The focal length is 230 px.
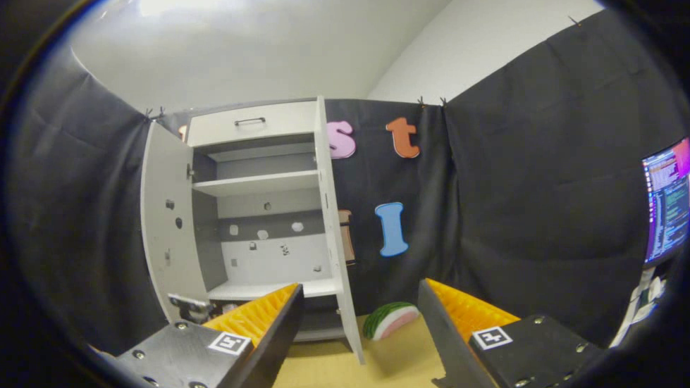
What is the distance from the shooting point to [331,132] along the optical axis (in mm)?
1156

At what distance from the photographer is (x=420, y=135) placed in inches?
50.93

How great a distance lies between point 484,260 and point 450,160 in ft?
2.367

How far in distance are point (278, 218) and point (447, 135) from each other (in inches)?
46.04

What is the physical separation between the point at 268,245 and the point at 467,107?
4.644 feet

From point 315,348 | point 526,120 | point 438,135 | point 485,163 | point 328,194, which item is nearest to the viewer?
point 328,194

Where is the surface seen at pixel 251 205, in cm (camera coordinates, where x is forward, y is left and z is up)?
(94.7, 41.6, -6.1)

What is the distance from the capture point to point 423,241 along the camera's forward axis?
114.8 centimetres

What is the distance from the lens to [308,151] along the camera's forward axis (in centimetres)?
100.3

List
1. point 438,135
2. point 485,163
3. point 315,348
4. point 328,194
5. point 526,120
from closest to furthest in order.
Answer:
point 328,194, point 315,348, point 526,120, point 485,163, point 438,135

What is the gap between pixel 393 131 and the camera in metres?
1.252

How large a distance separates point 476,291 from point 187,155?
159.9cm

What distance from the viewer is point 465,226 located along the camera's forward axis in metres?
1.199

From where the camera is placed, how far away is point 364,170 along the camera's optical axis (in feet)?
3.807

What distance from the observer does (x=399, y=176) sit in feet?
3.936

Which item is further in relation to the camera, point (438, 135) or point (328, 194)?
point (438, 135)

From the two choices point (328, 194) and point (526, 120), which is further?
point (526, 120)

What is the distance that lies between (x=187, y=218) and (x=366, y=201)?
0.811 m

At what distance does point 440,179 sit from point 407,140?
0.320 meters

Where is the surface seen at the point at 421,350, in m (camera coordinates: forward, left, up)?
(0.607, -0.265, -0.648)

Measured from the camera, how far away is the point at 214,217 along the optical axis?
0.863m

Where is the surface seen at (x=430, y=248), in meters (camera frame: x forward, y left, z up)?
(1.147, -0.467, -0.339)

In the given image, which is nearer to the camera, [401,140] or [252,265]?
[252,265]
